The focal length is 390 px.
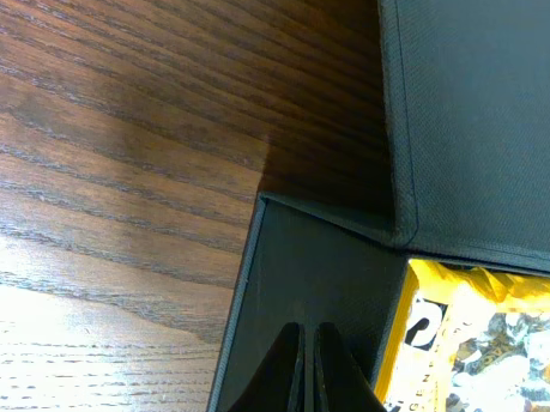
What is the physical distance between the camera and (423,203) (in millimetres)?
78

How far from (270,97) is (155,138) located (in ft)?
0.147

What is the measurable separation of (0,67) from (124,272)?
7.2 centimetres

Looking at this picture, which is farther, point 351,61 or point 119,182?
point 351,61

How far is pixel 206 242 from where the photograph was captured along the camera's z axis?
0.150m

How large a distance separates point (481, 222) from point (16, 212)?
0.132m

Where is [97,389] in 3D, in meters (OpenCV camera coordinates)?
(-0.064, 0.066, 0.146)

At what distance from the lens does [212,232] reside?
0.151 meters

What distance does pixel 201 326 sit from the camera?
15.6cm

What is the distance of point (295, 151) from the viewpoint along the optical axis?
0.157m

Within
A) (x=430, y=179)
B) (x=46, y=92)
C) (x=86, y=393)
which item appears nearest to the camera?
(x=430, y=179)

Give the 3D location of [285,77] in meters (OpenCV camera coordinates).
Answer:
(0.004, -0.050, 0.150)

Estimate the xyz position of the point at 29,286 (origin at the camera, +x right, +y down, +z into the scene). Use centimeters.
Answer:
(-7.9, 2.6, 13.1)

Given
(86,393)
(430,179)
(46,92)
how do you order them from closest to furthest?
(430,179) → (46,92) → (86,393)

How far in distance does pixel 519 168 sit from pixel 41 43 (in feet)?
0.459

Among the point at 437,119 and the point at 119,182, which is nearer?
the point at 437,119

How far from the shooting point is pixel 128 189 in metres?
0.137

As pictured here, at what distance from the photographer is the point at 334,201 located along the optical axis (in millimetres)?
168

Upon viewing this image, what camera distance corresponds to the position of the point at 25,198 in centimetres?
12.6

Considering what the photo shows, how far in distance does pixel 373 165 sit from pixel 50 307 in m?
0.134

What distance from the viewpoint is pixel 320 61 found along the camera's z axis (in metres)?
0.154

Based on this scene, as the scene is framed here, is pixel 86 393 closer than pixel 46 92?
No

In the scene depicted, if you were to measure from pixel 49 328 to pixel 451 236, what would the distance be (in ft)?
0.427
